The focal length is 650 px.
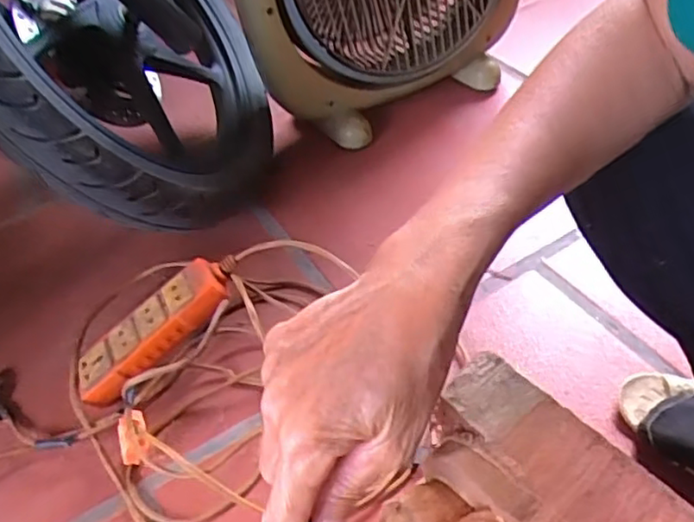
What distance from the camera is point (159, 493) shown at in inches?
24.93

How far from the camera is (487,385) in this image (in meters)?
0.350

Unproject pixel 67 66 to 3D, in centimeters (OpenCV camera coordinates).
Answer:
(-31.6, -22.0, 73.3)

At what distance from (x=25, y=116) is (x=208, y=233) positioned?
11.45 inches

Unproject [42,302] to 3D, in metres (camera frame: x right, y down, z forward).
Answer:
(-0.384, 0.052, 0.818)

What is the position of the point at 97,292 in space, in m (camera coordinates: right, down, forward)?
(-0.311, 0.039, 0.809)

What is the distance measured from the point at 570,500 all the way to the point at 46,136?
53.0cm

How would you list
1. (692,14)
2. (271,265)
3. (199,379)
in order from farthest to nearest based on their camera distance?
1. (271,265)
2. (199,379)
3. (692,14)

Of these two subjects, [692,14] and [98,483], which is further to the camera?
[98,483]

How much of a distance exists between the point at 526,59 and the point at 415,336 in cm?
123.2

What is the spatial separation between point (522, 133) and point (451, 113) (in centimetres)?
73.9

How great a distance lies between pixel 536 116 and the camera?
320mm

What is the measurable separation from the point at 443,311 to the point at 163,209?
1.612 feet

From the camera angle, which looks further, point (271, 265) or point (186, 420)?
point (271, 265)

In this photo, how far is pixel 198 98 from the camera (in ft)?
3.020

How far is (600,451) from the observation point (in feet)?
1.051

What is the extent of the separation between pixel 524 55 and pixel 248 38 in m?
0.696

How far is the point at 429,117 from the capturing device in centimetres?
102.0

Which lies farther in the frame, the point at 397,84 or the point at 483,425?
the point at 397,84

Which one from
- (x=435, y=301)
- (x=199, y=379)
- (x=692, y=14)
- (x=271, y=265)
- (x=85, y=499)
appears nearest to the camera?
(x=435, y=301)

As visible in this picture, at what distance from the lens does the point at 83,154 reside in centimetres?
62.0

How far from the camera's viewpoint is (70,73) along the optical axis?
739 mm

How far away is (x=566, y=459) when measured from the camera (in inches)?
12.57
